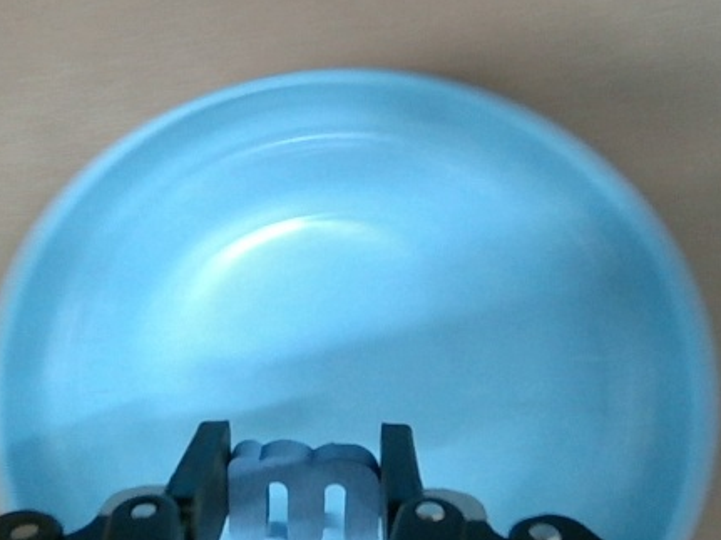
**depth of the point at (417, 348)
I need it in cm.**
19.9

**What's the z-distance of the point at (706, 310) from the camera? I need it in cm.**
20.1

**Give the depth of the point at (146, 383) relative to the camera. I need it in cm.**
20.0

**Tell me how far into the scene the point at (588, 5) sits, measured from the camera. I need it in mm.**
181

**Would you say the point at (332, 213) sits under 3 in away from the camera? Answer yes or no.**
no

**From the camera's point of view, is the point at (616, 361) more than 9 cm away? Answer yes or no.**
yes

